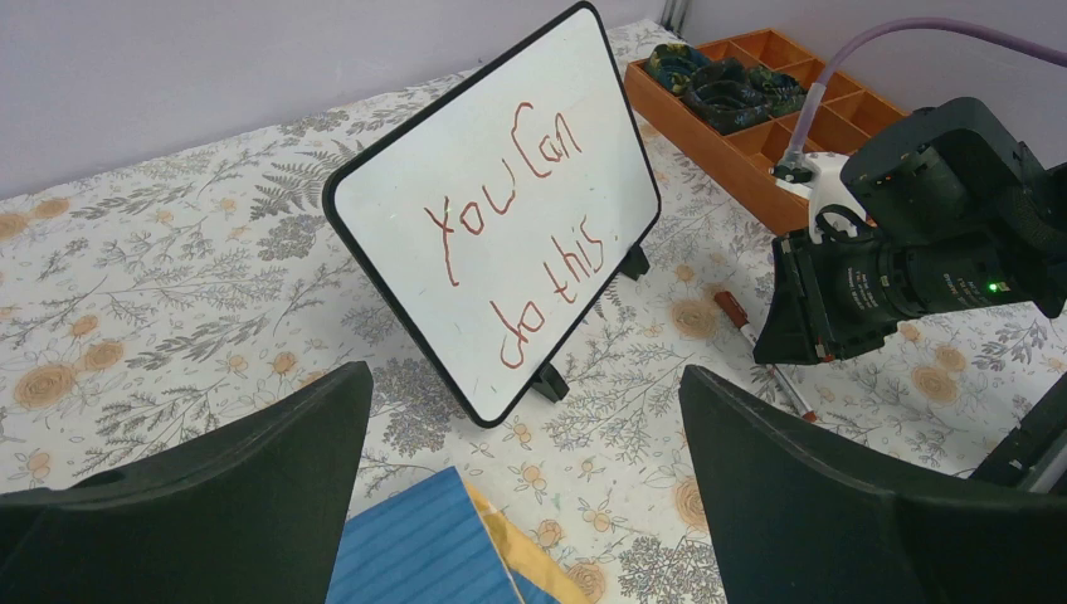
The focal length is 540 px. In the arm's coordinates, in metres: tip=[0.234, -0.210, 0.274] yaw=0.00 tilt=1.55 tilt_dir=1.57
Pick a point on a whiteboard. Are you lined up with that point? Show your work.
Whiteboard: at (495, 206)
Going straight down, the gripper lands at: (504, 575)
Gap right in the image ~ -0.017 m
Gap up in the image ~ 0.216 m
Image right, in the arm's axes = (cos(yaw), sin(yaw)) = (cos(0.00), sin(0.00)) = (1.000, 0.000)
Image up, in the arm's axes = (-sin(yaw), cos(yaw)) = (0.000, 1.000)
Move = gap right * image right + gap up * image up = -0.017 * (1.000, 0.000) + 0.216 * (0.000, 1.000) = (-0.017, 0.216) m
Target = tip + move = (0.234, -0.210) + (-0.017, 0.216) = (0.217, 0.006) m
Length of the move = sqrt((-0.017)**2 + 0.216**2) = 0.217 m
Lined up (within 0.02 m)? 0.217 >= 0.02, so no
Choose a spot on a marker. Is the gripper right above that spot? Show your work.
Marker: at (727, 302)
Going straight down, the gripper lands at: (504, 575)
Gap right in the image ~ 0.204 m
Gap up in the image ~ 0.245 m
Image right, in the arm's axes = (cos(yaw), sin(yaw)) = (cos(0.00), sin(0.00)) = (1.000, 0.000)
Image up, in the arm's axes = (-sin(yaw), cos(yaw)) = (0.000, 1.000)
Move = gap right * image right + gap up * image up = 0.204 * (1.000, 0.000) + 0.245 * (0.000, 1.000) = (0.204, 0.245) m
Target = tip + move = (0.234, -0.210) + (0.204, 0.245) = (0.438, 0.035) m
Length of the move = sqrt(0.204**2 + 0.245**2) = 0.319 m
Lined up (within 0.02 m)? 0.319 >= 0.02, so no
